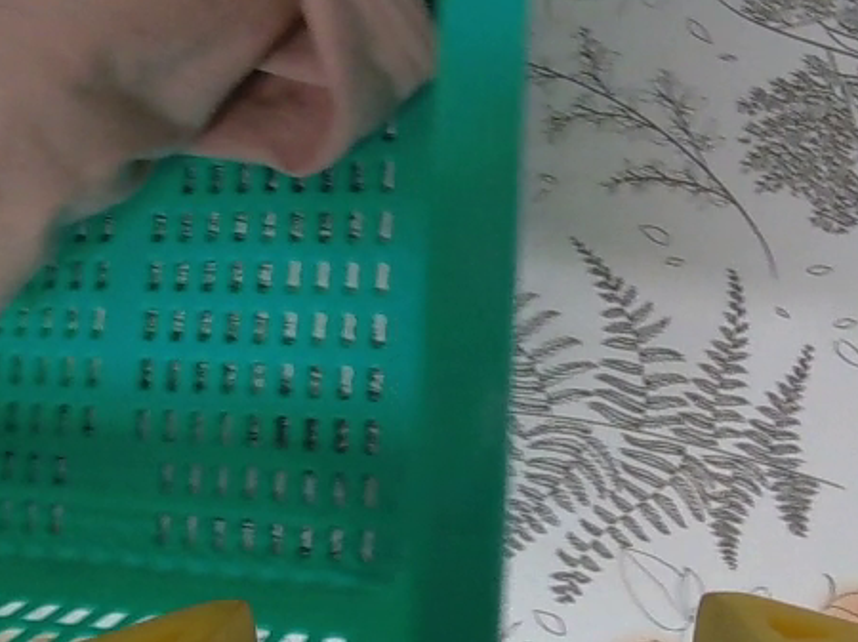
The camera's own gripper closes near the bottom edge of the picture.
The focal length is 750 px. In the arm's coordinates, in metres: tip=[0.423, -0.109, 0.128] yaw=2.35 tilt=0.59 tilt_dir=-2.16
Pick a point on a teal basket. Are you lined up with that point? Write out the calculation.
Teal basket: at (241, 399)
Going straight down, the gripper lands at: (476, 628)
Gap right in the image ≈ -0.070 m
Gap up in the image ≈ 0.036 m
Image right, in the arm's axes = (cos(yaw), sin(yaw)) = (cos(2.35), sin(2.35)) = (-0.703, 0.711)
Image up, in the arm's axes = (-sin(yaw), cos(yaw)) = (-0.711, -0.703)
Move = gap right × image right + gap up × image up = -0.070 × (-0.703, 0.711) + 0.036 × (-0.711, -0.703) = (0.024, -0.075) m
New position = tip + move = (0.423, -0.109) + (0.024, -0.075) = (0.447, -0.184) m
Distance to move = √(0.024² + (-0.075)²) = 0.079 m
Lined up (within 0.02 m)? 0.079 ≥ 0.02, so no
